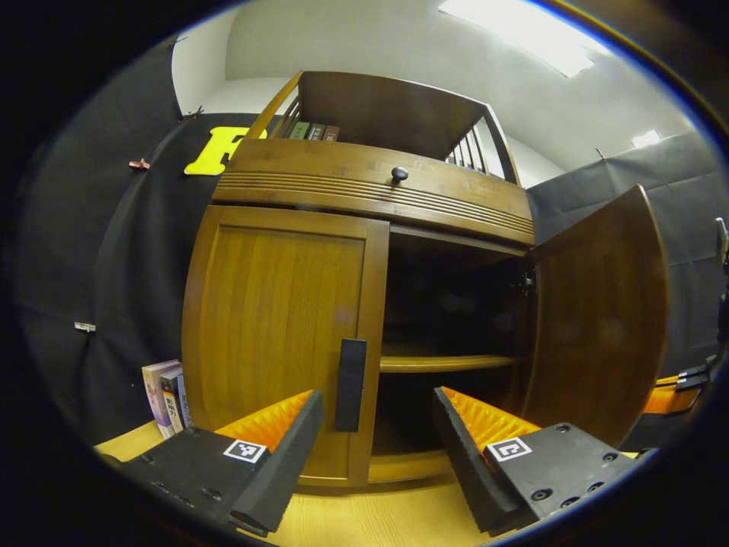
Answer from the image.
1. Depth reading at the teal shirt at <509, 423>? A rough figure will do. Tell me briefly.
No teal shirt in view, so I can't say.
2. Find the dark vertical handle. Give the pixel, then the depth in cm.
<350, 374>, 26 cm
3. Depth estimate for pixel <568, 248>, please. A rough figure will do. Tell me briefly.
The camera is separated from pixel <568, 248> by 30 cm.
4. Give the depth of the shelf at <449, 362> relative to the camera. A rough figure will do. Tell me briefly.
In this image, the depth of the shelf at <449, 362> is roughly 34 cm.
